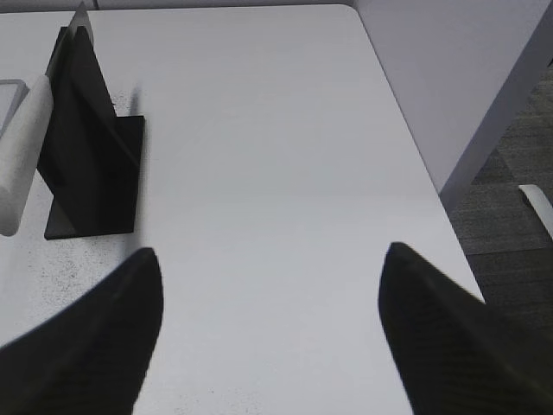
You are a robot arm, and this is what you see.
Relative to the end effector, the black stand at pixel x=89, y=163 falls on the left.
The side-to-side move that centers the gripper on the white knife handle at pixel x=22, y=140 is 156 mm to the left.
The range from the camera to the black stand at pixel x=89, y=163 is 378 mm.
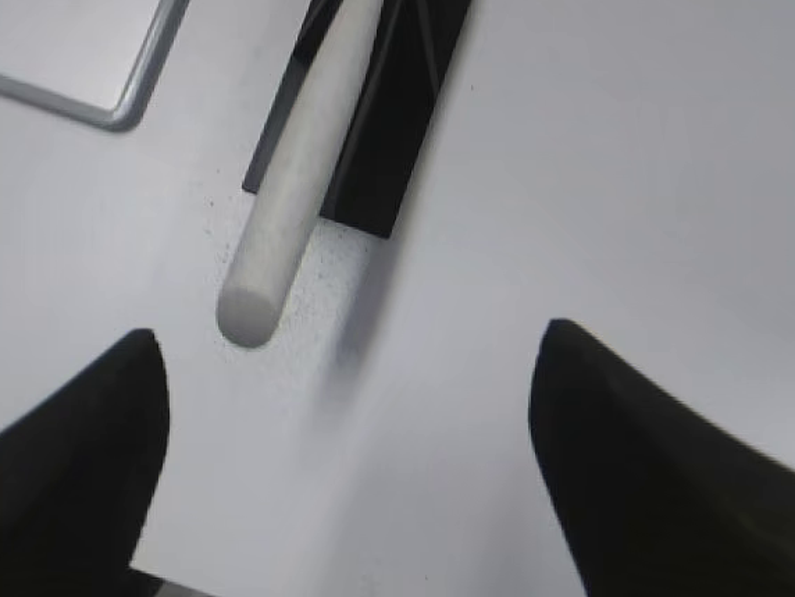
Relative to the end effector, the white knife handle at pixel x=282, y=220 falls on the left.
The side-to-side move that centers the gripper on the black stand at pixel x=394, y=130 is 24 mm to the right.
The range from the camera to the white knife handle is 193 mm.
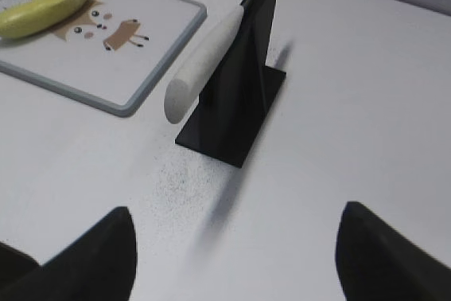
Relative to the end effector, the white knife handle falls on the left.
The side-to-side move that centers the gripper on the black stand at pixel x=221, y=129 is 13 mm to the left.
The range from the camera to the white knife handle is 276 mm.
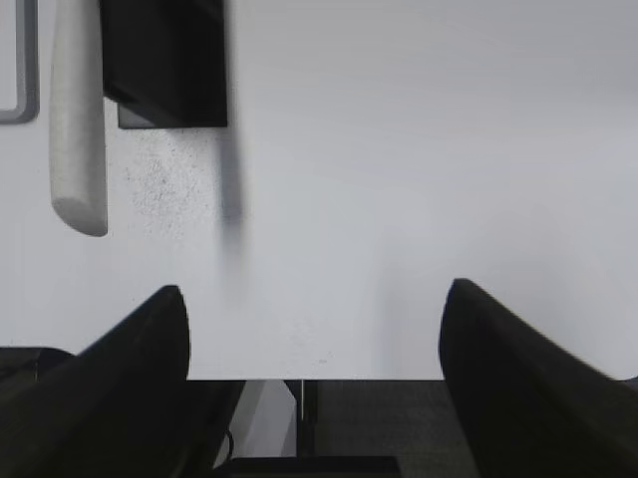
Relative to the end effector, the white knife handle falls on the left.
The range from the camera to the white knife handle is 212 mm.
